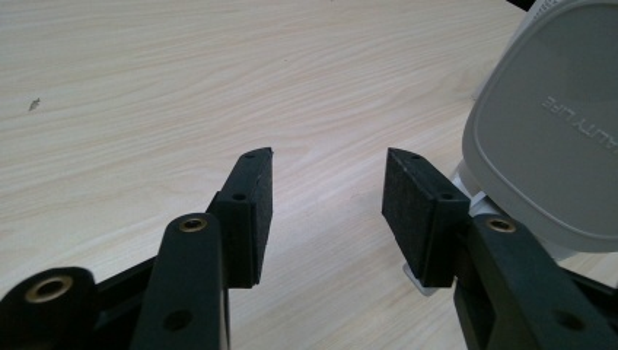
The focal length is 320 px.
Prompt: For this image, is the camera closer to the surface at (424,22) or not, when compared with the surface at (194,156)?
Response: No

Prompt: For this image, is the camera closer to the surface at (404,78) or not, when compared with the surface at (172,78)?
Response: No

Prompt: For this image, is the camera closer to the surface at (290,139) or not, when compared with the surface at (182,63)?
Response: Yes

